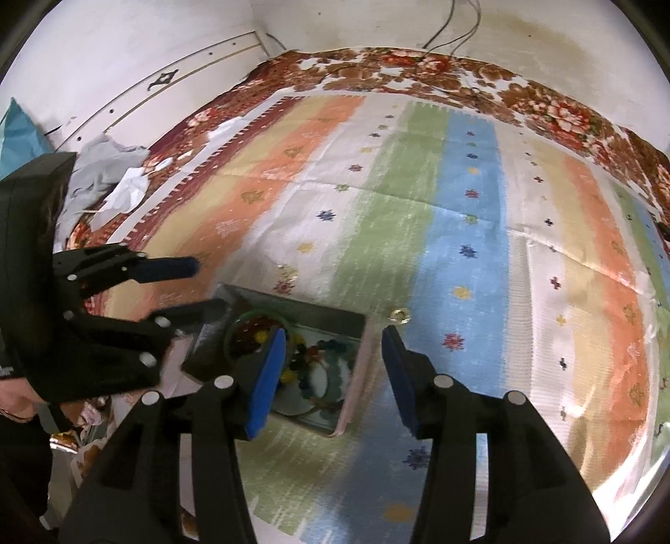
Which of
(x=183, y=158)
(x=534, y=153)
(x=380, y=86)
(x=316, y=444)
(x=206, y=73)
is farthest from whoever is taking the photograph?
(x=206, y=73)

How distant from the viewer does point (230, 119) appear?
0.612 meters

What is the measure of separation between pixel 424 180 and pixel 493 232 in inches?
5.41

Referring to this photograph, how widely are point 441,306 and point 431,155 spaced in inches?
11.54

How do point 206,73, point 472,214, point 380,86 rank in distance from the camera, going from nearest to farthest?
1. point 472,214
2. point 380,86
3. point 206,73

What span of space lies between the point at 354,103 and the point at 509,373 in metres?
0.666

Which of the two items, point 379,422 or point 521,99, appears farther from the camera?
point 521,99

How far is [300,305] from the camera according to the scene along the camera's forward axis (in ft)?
0.673

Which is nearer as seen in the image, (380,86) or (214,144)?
(214,144)

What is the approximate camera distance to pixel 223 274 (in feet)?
1.000

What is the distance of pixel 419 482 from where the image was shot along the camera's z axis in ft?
0.504

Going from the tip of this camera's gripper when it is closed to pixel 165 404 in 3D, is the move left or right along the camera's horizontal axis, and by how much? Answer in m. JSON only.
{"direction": "left", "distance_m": 0.056}

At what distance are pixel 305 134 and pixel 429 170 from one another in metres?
0.274

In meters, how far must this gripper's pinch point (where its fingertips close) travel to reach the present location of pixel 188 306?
0.091

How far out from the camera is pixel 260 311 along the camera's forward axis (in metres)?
0.247

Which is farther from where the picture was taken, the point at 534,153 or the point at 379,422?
the point at 534,153

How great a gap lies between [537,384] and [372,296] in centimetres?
20.5

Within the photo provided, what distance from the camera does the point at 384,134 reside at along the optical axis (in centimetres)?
46.1

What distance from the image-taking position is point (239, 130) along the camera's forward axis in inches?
22.13

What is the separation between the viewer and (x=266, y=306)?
0.239 meters

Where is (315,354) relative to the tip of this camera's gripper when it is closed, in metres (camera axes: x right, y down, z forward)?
(-0.020, 0.044, 0.109)

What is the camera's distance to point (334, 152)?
43.5 centimetres

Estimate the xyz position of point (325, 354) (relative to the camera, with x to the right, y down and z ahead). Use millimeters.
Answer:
(-9, 80, 236)

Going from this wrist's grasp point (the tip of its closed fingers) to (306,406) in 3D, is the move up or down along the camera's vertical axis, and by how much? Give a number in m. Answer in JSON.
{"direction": "down", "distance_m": 0.087}

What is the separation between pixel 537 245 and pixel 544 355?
0.167m

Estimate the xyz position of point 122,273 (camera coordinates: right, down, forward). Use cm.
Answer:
(-15.5, 0.2, 14.1)

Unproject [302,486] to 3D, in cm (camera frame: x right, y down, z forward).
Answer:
(-2.8, 18.9, 16.5)
